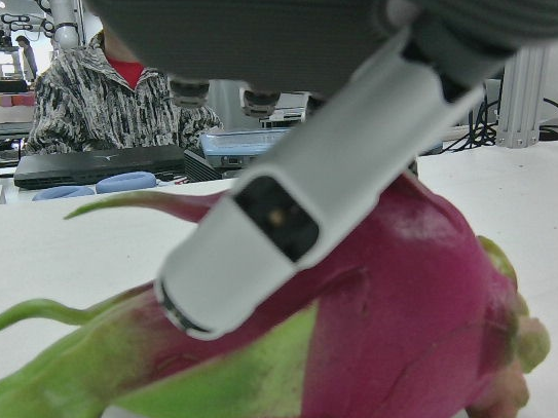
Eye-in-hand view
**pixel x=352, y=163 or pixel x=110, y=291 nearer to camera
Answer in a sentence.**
Weighing pixel x=352, y=163 against pixel x=110, y=291 for camera distance, the nearer is pixel x=352, y=163.

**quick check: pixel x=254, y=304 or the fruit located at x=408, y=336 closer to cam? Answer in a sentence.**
In this photo, of pixel x=254, y=304 and the fruit located at x=408, y=336, the one closer to the camera is pixel x=254, y=304.

